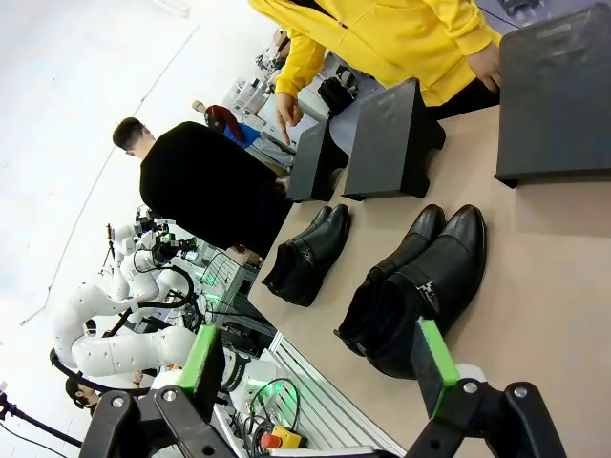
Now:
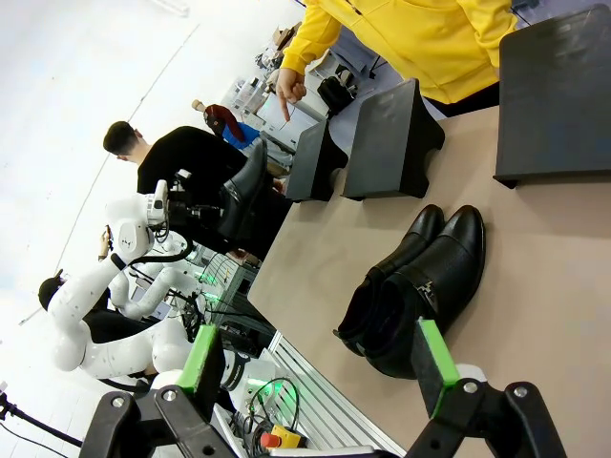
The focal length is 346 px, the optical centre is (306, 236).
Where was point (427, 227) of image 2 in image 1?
[427, 227]
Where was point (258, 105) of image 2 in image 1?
[258, 106]
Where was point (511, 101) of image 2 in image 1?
[510, 101]
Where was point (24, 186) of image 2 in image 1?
[24, 187]
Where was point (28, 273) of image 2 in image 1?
[28, 273]
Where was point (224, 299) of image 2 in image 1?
[225, 299]
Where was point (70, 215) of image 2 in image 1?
[70, 215]
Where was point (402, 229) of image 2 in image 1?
[403, 229]
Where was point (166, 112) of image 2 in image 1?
[167, 112]
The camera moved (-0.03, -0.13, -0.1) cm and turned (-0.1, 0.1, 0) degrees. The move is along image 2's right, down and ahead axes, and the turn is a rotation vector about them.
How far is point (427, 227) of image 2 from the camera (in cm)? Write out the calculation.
In image 1: (427, 227)
Lens distortion: small
With the camera's turn undone = (427, 227) rotated by (0.1, -0.1, 0) degrees = (426, 226)
Parallax in x = 426 - 427 = -1 px, too small to triangulate
Depth by eye ≈ 52.6 cm
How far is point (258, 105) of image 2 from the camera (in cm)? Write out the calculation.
In image 1: (258, 106)
Lens distortion: too large to triangulate
Depth by eye ≈ 450.0 cm
